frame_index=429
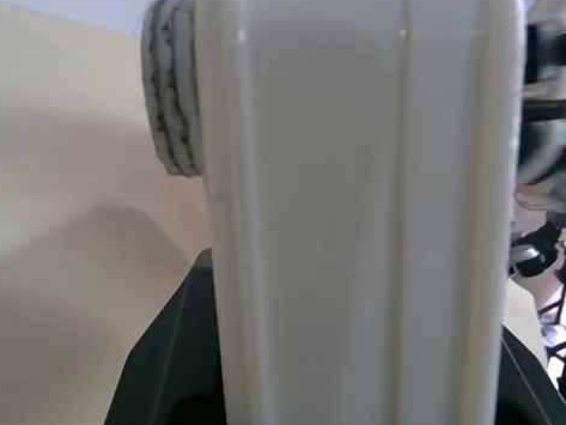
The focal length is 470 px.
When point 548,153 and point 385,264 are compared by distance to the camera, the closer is point 385,264.
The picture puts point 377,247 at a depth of 2 inches.
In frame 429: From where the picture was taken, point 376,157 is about 2 inches away.
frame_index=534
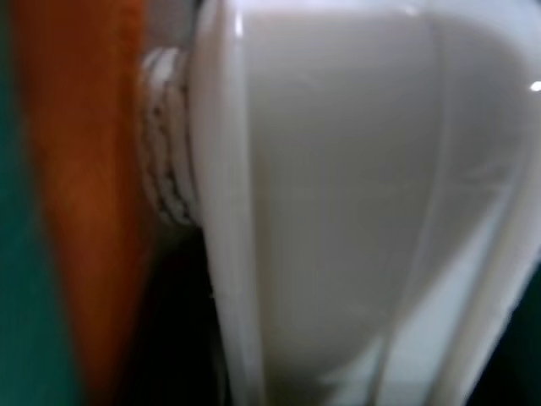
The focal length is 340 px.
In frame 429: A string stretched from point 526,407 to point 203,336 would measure 2 inches.
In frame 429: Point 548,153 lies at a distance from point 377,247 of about 12 inches.
